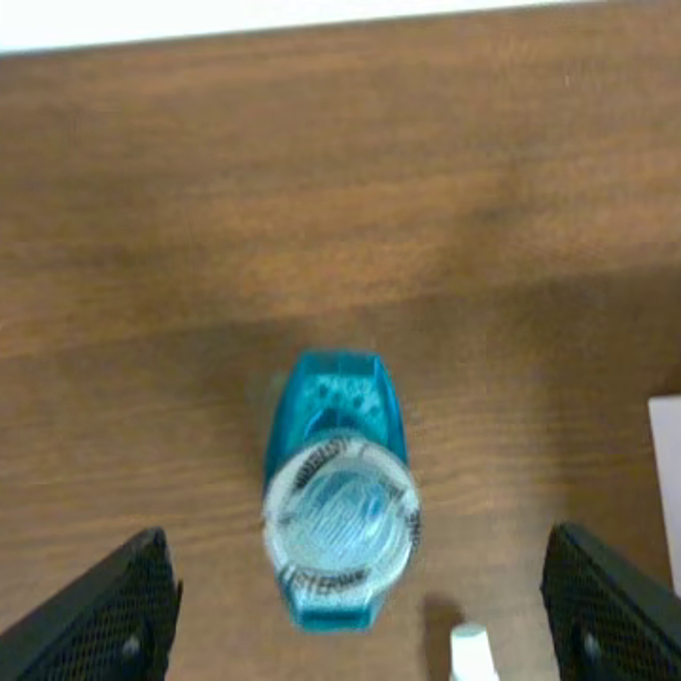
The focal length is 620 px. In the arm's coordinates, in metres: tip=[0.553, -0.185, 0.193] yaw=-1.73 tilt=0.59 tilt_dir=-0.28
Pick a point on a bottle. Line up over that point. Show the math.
Bottle: pixel (341, 498)
Where the gripper would land: (347, 520)
Error right in the image ≈ -0.002 m
Error up in the image ≈ 0.005 m
Image right, in the arm's axes = (cos(yaw), sin(yaw)) = (cos(-1.73), sin(-1.73)) = (-0.159, -0.987)
Image up, in the arm's axes = (-sin(yaw), cos(yaw)) = (0.987, -0.159)
Move = error right × image right + error up × image up = -0.002 × (-0.159, -0.987) + 0.005 × (0.987, -0.159) = (0.005, 0.001) m
Goal = tip + move = (0.553, -0.185) + (0.005, 0.001) = (0.558, -0.184) m
Distance to move = √(0.005² + 0.001²) = 0.005 m
Lined up before moving (within 0.02 m)? 0.005 < 0.02, so yes
